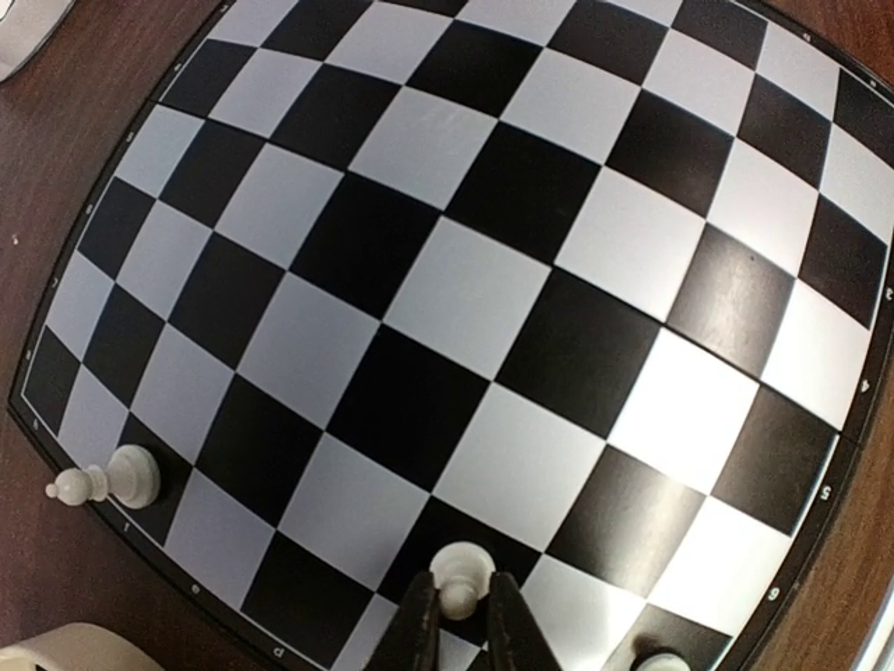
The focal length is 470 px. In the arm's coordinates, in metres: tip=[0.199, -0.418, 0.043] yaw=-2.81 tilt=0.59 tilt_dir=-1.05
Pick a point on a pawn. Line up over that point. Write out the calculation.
Pawn: at (132, 478)
Going straight down, the gripper lands at: (464, 592)
Error right in the image ≈ -0.098 m
Error up in the image ≈ 0.017 m
Image right, in the arm's axes = (cos(yaw), sin(yaw)) = (cos(-2.81), sin(-2.81)) = (-0.946, -0.326)
Image up, in the arm's axes = (-sin(yaw), cos(yaw)) = (0.326, -0.946)
Move = error right × image right + error up × image up = -0.098 × (-0.946, -0.326) + 0.017 × (0.326, -0.946) = (0.098, 0.016) m
Goal = tip + move = (0.199, -0.418) + (0.098, 0.016) = (0.297, -0.402) m
Length of the move = √(0.098² + 0.016²) = 0.099 m
Lined up before moving (within 0.02 m)? 0.099 ≥ 0.02, so no
